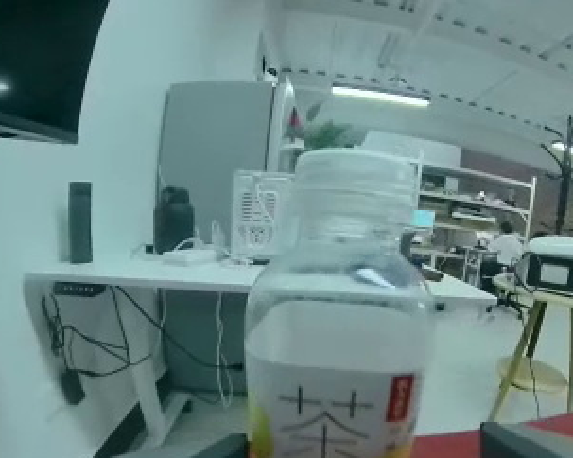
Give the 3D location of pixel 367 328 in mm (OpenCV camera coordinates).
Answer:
(24, 30, 79)

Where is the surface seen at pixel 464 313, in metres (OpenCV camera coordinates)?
(1.973, 0.890, 2.671)

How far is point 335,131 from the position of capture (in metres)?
0.92

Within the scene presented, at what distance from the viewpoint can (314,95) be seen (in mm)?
4064

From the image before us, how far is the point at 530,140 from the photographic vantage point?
3.81 m

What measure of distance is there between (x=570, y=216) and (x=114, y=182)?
6582 mm

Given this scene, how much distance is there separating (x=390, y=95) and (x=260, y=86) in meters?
2.47

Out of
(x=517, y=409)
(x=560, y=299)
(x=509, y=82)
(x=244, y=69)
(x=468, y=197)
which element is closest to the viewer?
(x=560, y=299)

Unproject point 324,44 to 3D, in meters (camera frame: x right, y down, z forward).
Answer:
(0.321, -2.101, 3.117)

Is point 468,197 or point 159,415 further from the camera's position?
point 468,197

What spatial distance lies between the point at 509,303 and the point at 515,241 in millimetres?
797

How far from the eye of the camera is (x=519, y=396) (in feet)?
3.61

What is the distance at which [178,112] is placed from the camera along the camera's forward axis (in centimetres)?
133.9

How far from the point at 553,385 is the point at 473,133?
437.4 centimetres

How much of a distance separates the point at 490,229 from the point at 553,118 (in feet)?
6.51

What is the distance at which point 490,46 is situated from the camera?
2.19m

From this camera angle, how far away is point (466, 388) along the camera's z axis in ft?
4.21

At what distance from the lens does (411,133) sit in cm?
419.9

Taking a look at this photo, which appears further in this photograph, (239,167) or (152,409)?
(239,167)

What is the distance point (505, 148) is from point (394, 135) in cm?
195.8

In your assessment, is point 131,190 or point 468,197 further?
point 468,197

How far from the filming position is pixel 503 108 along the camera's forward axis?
3378 mm

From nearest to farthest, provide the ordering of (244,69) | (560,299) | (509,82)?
(560,299) < (244,69) < (509,82)
